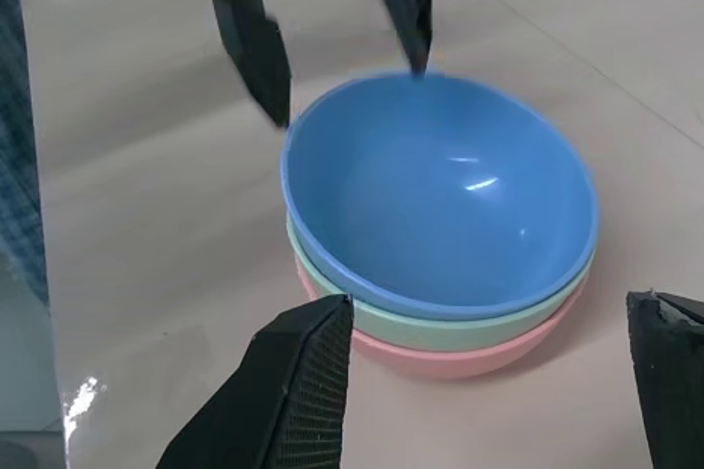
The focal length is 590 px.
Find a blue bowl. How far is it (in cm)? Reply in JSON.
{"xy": [439, 201], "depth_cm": 30.2}
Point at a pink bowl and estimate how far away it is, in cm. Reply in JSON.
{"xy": [425, 364], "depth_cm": 23.4}
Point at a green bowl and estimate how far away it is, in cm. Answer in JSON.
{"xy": [446, 337], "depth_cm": 22.0}
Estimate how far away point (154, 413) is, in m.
0.28
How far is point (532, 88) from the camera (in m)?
0.41
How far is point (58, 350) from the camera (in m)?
0.31
